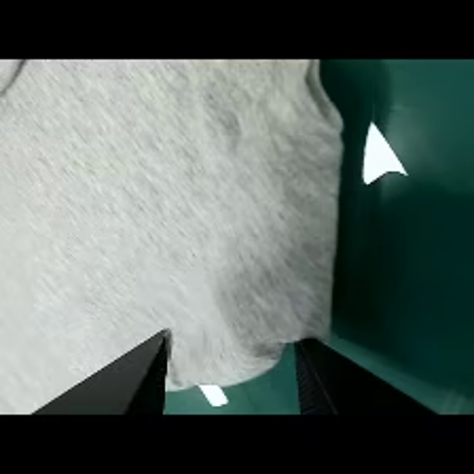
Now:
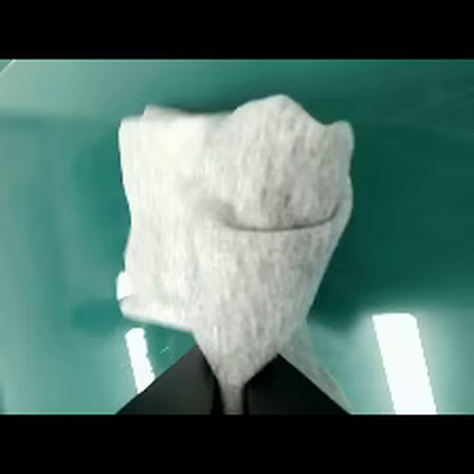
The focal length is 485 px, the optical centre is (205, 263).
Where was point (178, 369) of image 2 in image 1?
on the gripper
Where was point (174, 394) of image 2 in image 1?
on the gripper
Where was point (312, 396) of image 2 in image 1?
on the gripper
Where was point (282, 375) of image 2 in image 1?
on the gripper
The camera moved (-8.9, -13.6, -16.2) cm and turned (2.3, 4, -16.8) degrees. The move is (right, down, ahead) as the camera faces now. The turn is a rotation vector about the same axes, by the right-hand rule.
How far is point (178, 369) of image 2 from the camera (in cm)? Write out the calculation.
Same point in image 1: it moves with the camera, so can't triangulate
Depth ~ 15.6 cm
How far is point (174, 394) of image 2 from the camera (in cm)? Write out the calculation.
Same point in image 1: it moves with the camera, so can't triangulate
Depth ~ 13.7 cm
